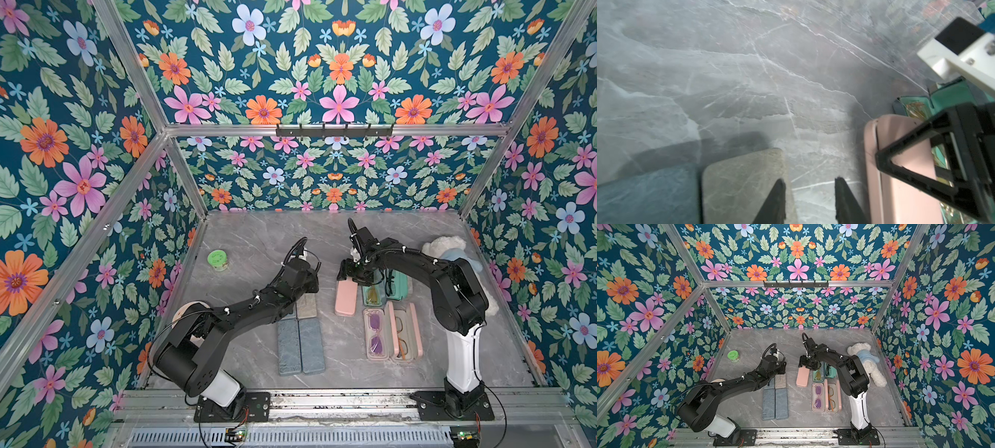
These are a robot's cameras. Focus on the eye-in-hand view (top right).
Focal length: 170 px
Project the fingertip-to-pink case seen at (x=906, y=200) vector onto the approach axis: how long is it (cm)? Tell me briefly. -> The pink case seen at (x=906, y=200): 3.4 cm.
lateral/vertical alignment correction for the grey case seen at (x=735, y=187)
[cm] Answer in a sentence. -> That's 6.2 cm left and 3.6 cm down.
Is the pointing axis of your fingers within 5 cm of the pink case seen at (x=906, y=200)? -> No
After going 1 cm forward, am I still short of the grey case seen at (x=735, y=187)? -> Yes
